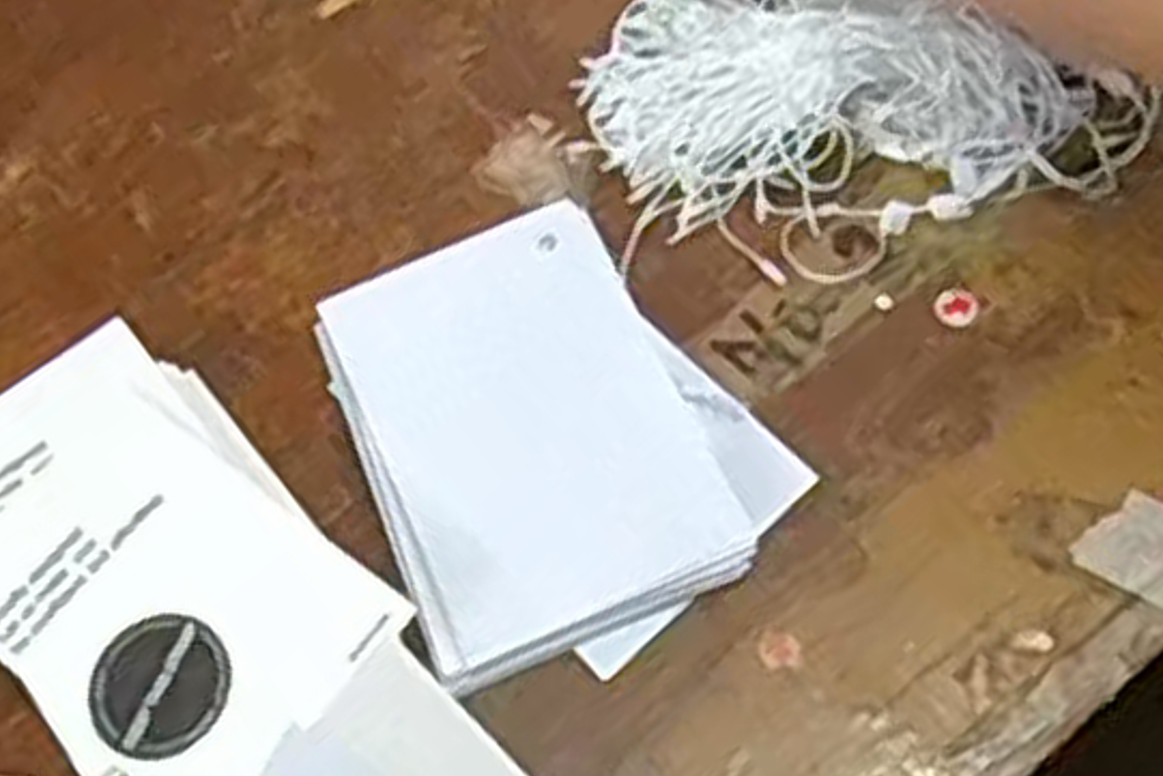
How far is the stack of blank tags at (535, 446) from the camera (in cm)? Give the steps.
Edges: (436, 251), (615, 674)
Physical span ≈ 11.0 cm
Span in pixels = √((615 − 436)² + (674 − 251)²) = 459 px
Focal length ≈ 1570 px
Distance from the camera = focal length × physical span / span in pixels = 1570 × 11.0 / 459 = 37.6 cm
